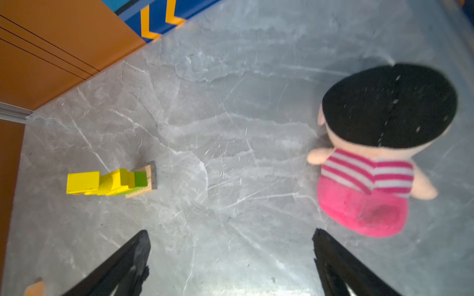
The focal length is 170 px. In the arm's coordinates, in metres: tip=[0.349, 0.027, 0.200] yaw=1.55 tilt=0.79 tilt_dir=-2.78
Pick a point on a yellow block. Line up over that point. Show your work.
Yellow block: at (83, 182)
Going straight down, the gripper lands at: (271, 206)
Error right in the picture ≈ -0.268 m
Error up in the picture ≈ 0.034 m
Picture right, in the arm's axes = (cos(yaw), sin(yaw)) = (cos(1.55), sin(1.55)) = (0.021, 1.000)
Picture up, in the arm's axes = (-sin(yaw), cos(yaw)) = (-1.000, 0.021)
Move = error right · picture right + error up · picture up = -0.268 · (0.021, 1.000) + 0.034 · (-1.000, 0.021) = (-0.040, -0.267) m
Goal = tip + move = (0.349, 0.027) + (-0.040, -0.267) = (0.309, -0.240) m
Length of the move = √((-0.040)² + (-0.267)²) = 0.270 m
Lined up to begin with (within 0.02 m)? 0.270 ≥ 0.02, so no
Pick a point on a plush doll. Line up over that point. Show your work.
Plush doll: at (387, 110)
Going straight down, the gripper lands at: (271, 206)
Error right in the picture ≈ 0.127 m
Error up in the picture ≈ 0.094 m
Picture right, in the arm's axes = (cos(yaw), sin(yaw)) = (cos(1.55), sin(1.55)) = (0.021, 1.000)
Picture up, in the arm's axes = (-sin(yaw), cos(yaw)) = (-1.000, 0.021)
Move = error right · picture right + error up · picture up = 0.127 · (0.021, 1.000) + 0.094 · (-1.000, 0.021) = (-0.091, 0.129) m
Goal = tip + move = (0.349, 0.027) + (-0.091, 0.129) = (0.258, 0.156) m
Length of the move = √((-0.091)² + 0.129²) = 0.158 m
Lined up to begin with (within 0.02 m)? 0.158 ≥ 0.02, so no
